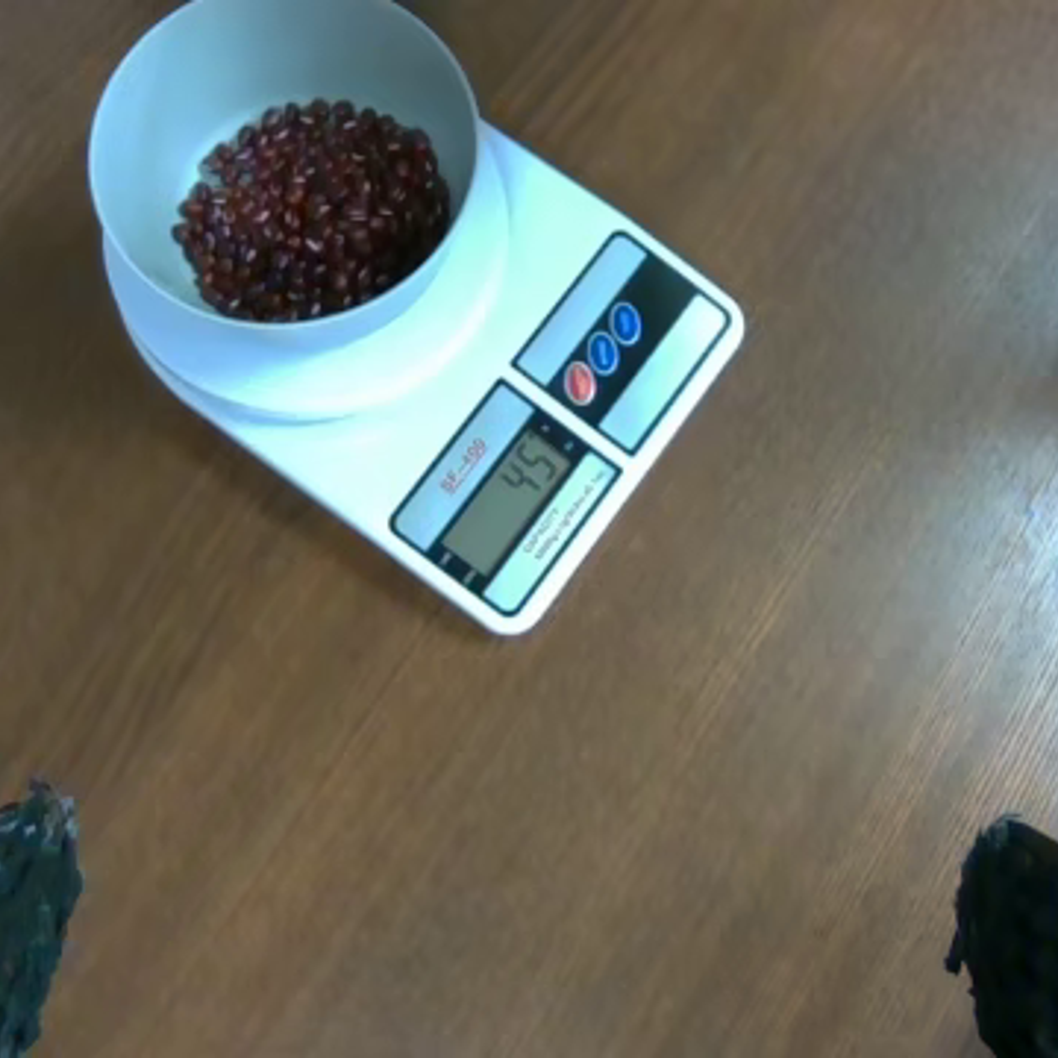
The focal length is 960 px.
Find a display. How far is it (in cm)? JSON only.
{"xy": [509, 501], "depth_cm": 34.0}
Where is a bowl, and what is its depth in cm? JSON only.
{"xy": [242, 57], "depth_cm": 32.1}
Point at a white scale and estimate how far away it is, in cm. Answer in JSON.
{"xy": [477, 427], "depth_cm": 34.3}
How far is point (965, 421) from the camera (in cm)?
36.9
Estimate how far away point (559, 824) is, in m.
0.336
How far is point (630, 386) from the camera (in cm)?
35.2
